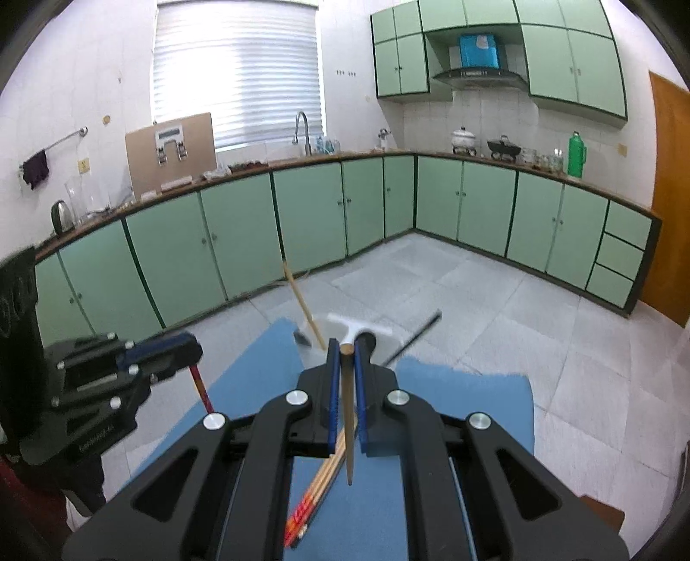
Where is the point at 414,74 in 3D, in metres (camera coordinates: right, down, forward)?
(0.604, -1.848, 1.761)

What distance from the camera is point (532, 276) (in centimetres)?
164.4

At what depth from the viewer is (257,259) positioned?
1.531m

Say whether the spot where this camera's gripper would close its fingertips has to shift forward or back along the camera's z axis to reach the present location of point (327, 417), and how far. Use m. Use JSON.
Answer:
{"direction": "back", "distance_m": 0.059}

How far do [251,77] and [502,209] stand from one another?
213.9 centimetres

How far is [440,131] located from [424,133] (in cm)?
19.9

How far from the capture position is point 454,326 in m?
1.281

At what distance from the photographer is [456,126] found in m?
2.102

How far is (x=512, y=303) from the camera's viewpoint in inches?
55.14

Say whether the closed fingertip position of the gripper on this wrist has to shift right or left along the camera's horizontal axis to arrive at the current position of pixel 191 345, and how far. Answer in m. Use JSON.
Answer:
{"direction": "left", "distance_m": 0.097}

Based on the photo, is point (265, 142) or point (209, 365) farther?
point (265, 142)

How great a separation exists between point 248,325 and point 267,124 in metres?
1.487

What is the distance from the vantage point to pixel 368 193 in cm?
188.3

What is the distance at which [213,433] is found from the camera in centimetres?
5.7

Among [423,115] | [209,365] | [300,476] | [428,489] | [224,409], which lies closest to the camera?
[428,489]

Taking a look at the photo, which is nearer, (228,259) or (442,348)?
(442,348)

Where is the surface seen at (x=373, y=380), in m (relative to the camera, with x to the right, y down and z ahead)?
(0.009, 0.034, 0.086)

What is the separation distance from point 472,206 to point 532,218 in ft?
1.679

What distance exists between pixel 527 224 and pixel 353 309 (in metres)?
1.398

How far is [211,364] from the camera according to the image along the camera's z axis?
1116 millimetres

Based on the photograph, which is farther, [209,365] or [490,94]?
[490,94]

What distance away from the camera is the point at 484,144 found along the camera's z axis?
1983 mm

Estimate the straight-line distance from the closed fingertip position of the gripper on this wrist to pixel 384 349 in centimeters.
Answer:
25.7

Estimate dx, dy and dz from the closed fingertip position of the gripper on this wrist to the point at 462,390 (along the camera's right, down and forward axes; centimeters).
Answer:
(20.1, 15.2, 27.6)

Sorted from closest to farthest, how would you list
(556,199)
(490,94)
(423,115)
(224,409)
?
1. (224,409)
2. (556,199)
3. (490,94)
4. (423,115)

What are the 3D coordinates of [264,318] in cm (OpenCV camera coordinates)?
(-46.2, 20.0, 143.1)

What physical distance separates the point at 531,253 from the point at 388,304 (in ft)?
3.916
